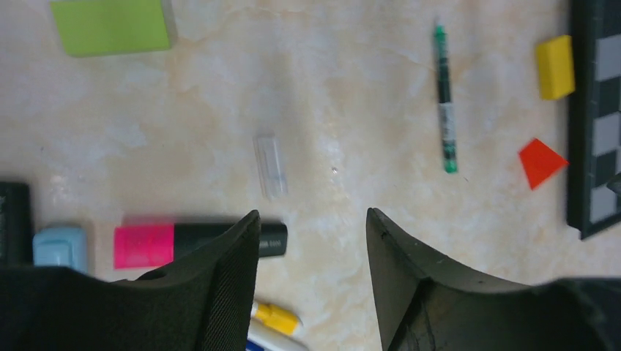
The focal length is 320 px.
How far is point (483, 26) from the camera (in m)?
0.255
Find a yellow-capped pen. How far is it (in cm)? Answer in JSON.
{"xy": [277, 318], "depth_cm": 22.9}
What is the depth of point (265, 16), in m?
0.198
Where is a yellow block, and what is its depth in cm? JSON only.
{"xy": [554, 67], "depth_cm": 27.4}
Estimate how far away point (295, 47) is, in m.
0.208
